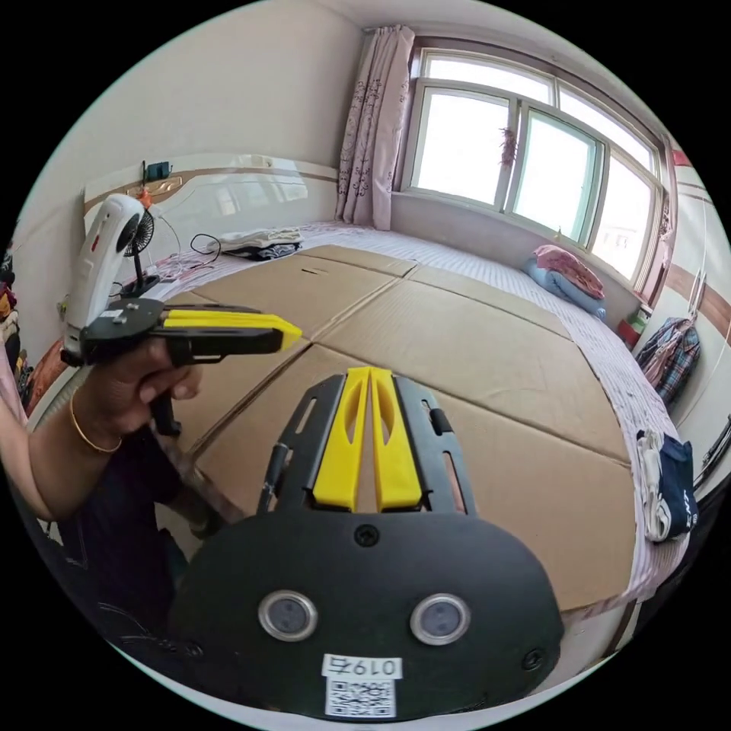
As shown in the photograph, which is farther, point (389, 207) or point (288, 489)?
point (389, 207)

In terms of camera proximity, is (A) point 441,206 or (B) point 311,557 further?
(A) point 441,206

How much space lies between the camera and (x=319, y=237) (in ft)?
4.46

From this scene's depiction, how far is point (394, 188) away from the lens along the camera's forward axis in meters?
1.94

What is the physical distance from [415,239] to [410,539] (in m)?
2.30

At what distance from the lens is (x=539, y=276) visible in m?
1.37

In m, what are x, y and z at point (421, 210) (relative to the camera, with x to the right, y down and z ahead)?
(0.593, -1.782, 1.913)

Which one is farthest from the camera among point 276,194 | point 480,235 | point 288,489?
point 480,235

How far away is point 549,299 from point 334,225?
199.5 cm

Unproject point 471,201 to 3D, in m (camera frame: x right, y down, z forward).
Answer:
(1.139, -1.876, 1.731)

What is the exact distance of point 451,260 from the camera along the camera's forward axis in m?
1.38

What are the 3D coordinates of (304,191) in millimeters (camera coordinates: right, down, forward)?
(-617, -1798, 1617)

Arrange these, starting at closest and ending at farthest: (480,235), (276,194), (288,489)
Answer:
(288,489), (276,194), (480,235)

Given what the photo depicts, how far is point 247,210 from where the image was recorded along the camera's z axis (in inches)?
49.15

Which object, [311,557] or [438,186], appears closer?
[311,557]

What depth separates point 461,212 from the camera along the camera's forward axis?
68.80 inches

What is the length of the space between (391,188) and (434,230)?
26.87 inches

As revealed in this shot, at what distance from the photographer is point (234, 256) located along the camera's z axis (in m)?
0.88

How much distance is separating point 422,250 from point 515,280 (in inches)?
29.11

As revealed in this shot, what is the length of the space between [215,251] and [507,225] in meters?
2.54

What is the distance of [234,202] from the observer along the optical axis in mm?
1124

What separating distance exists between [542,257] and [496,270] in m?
0.49

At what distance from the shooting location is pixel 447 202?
1743mm
